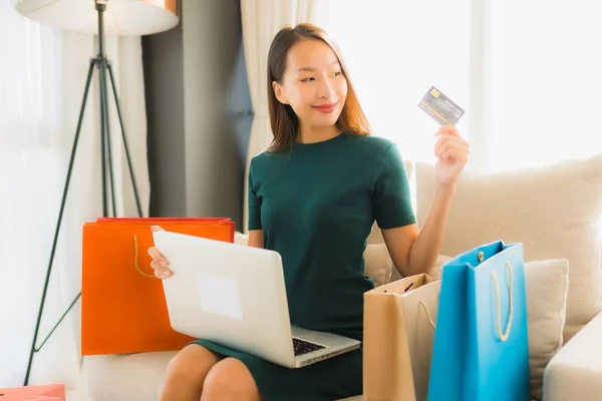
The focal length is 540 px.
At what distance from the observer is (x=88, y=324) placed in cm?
136

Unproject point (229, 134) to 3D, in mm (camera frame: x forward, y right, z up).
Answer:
(2426, -320, 293)

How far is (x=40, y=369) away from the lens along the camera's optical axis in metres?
2.12

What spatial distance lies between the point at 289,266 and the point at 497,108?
1.11m

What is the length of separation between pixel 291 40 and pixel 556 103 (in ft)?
3.38

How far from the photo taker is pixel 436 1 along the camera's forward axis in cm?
203

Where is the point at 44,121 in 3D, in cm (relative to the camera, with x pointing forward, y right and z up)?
(212, -100, 31)

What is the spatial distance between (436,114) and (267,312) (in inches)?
21.1

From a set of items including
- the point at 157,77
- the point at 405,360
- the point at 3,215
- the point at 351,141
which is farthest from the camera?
the point at 157,77

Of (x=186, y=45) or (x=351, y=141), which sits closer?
(x=351, y=141)

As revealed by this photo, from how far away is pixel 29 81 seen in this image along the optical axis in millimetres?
2062

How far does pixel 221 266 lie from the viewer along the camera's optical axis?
101cm

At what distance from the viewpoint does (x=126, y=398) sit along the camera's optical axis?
130 cm

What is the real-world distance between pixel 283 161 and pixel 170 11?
91 centimetres

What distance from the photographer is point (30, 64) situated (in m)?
2.07

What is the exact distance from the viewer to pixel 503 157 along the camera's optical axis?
6.45ft

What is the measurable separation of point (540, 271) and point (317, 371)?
1.70ft

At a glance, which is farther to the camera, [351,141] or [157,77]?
[157,77]

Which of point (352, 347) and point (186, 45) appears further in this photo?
point (186, 45)

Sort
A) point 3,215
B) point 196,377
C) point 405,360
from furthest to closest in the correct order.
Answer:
1. point 3,215
2. point 196,377
3. point 405,360

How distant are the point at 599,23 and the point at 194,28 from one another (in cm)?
153

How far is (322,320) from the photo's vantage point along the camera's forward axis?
1231 millimetres

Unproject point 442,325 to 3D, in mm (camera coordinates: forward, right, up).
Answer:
(807, 211, -186)
